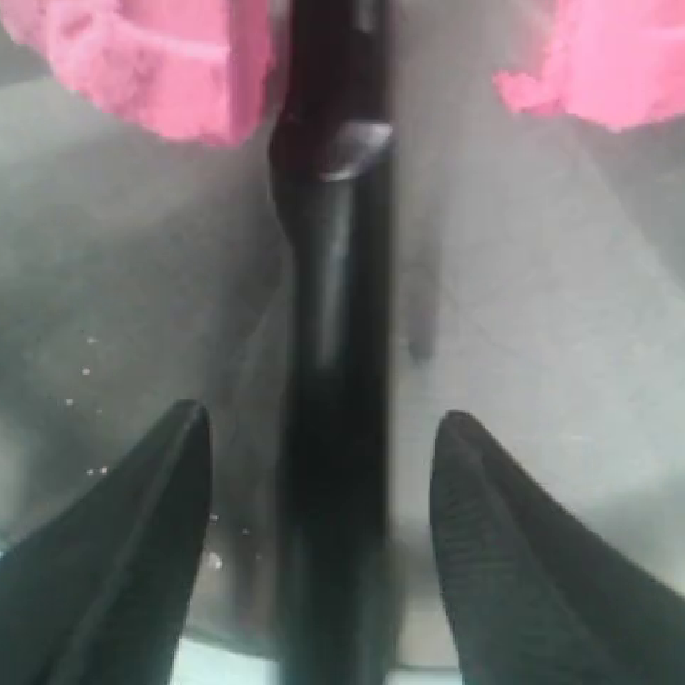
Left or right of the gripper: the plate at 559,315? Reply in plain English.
It's right for the plate at 559,315.
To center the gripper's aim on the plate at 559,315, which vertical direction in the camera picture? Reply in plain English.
Should be up.
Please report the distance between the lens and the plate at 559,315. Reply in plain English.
Around 12.7 centimetres.
